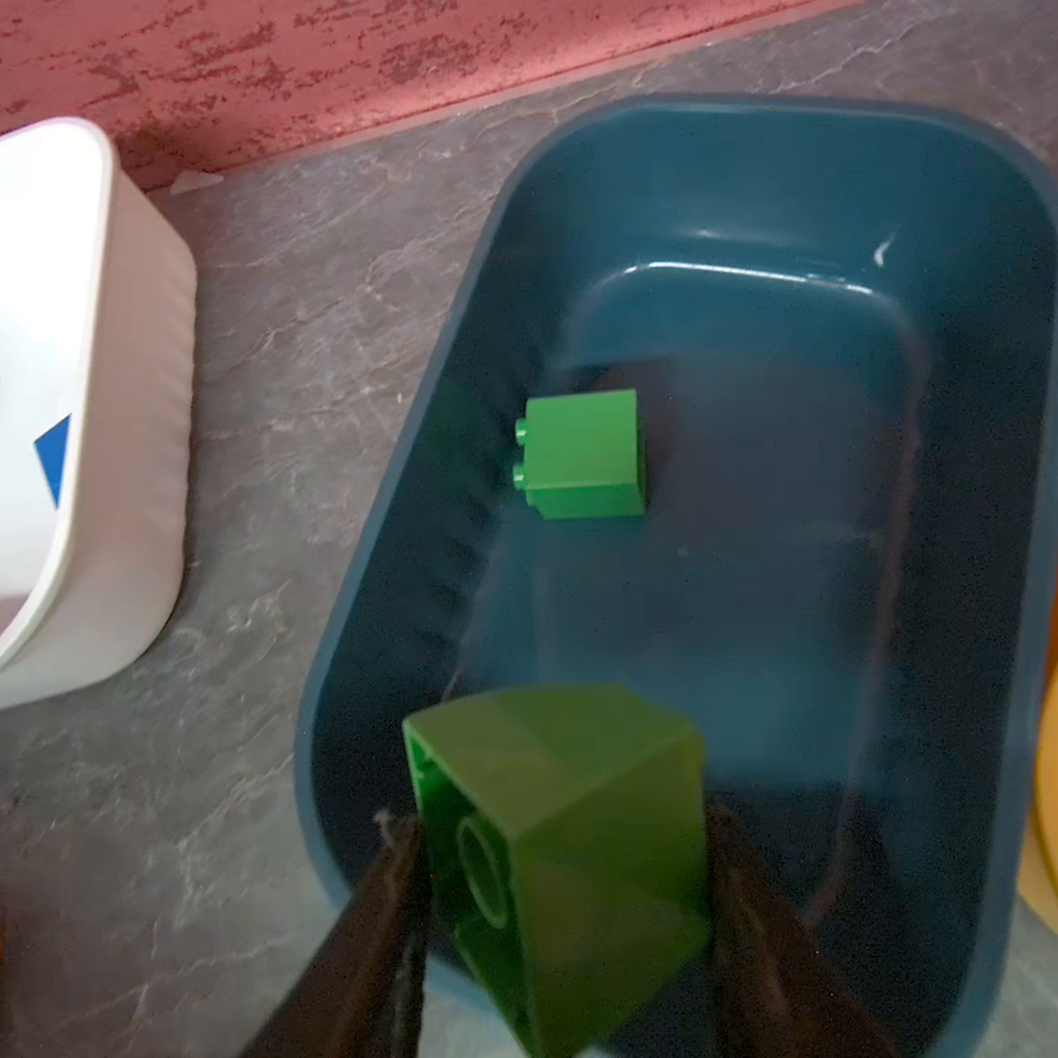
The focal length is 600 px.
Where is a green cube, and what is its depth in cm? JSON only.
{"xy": [584, 456], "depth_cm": 19.7}
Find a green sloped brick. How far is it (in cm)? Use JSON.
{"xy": [569, 762], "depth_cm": 7.5}
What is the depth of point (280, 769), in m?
0.22
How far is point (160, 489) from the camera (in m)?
0.25
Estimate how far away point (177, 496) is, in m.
0.26
